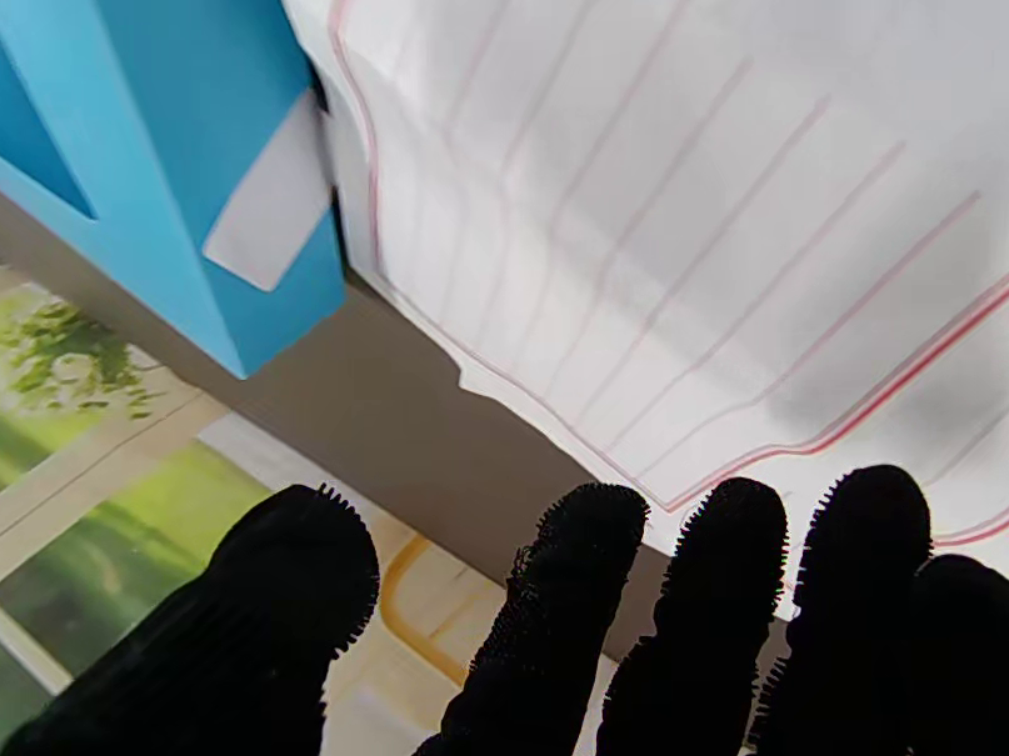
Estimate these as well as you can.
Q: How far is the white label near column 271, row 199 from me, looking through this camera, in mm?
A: 218 millimeters.
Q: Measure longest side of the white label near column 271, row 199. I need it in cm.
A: 5.1 centimeters.
